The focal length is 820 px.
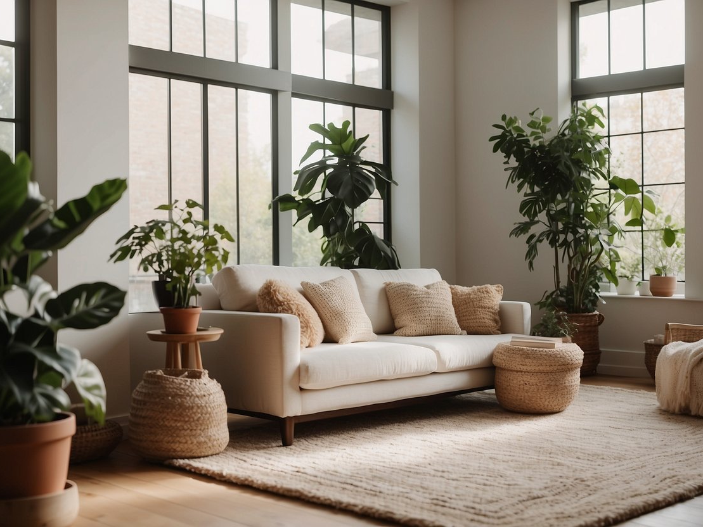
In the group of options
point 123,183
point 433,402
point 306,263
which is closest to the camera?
point 123,183

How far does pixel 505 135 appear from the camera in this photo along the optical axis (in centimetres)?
647

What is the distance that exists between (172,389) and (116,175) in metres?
1.57

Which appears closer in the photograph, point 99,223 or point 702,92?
point 99,223

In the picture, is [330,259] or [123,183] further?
[330,259]

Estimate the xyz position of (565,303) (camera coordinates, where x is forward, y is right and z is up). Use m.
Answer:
(6.51, 1.70, -0.32)

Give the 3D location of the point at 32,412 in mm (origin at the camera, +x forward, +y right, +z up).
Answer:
(2536, -991, -464)

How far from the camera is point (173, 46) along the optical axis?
5619mm

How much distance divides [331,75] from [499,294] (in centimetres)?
246

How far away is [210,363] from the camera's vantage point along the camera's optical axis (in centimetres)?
453

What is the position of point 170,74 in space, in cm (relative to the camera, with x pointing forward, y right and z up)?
(557, -124, 129)

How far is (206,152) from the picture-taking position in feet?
19.1

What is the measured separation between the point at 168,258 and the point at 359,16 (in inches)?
153

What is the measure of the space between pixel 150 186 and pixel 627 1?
423 cm

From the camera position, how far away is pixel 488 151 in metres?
7.36

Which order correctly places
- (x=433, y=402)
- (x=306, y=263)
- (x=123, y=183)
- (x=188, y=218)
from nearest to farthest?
(x=123, y=183) → (x=188, y=218) → (x=433, y=402) → (x=306, y=263)

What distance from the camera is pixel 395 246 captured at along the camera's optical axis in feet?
24.0

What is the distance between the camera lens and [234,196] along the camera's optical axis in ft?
19.7

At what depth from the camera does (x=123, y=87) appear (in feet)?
15.8

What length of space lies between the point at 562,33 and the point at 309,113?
90.5 inches

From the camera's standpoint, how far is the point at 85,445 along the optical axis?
3854mm

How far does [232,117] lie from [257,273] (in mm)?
1734

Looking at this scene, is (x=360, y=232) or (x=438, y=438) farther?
(x=360, y=232)
